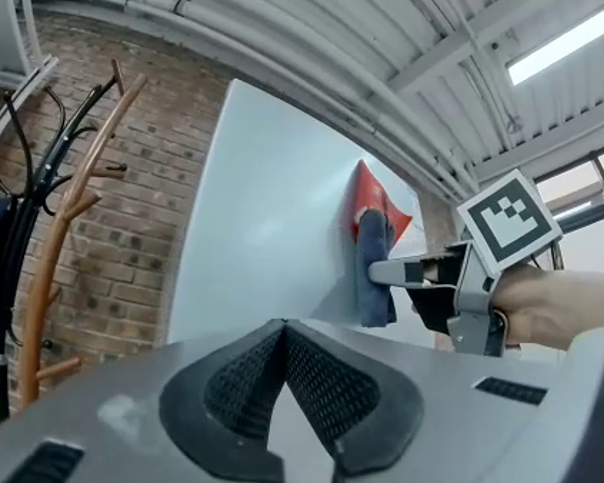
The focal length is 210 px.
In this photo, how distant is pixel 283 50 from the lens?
3.092 ft

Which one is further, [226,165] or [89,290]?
[89,290]

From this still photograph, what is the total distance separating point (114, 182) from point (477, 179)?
3588 mm

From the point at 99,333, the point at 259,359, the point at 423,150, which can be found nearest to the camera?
the point at 259,359

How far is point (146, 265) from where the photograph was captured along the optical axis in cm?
63.8

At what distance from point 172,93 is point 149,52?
13.94 inches

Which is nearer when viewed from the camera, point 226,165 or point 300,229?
point 226,165

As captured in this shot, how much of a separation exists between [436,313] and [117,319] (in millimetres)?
822

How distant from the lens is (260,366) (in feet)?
0.298

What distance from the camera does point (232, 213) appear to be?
21.0 cm

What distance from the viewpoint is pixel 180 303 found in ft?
0.542

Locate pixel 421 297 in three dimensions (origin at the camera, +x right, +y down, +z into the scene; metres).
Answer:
(0.130, 0.063, 0.222)

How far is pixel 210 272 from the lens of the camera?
0.186m

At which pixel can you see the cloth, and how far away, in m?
(371, 239), 0.270 m

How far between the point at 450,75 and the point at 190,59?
1.966 metres

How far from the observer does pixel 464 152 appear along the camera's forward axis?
2186 mm

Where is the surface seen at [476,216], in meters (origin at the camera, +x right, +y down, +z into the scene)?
(0.144, -0.017, 0.155)

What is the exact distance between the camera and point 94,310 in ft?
1.669
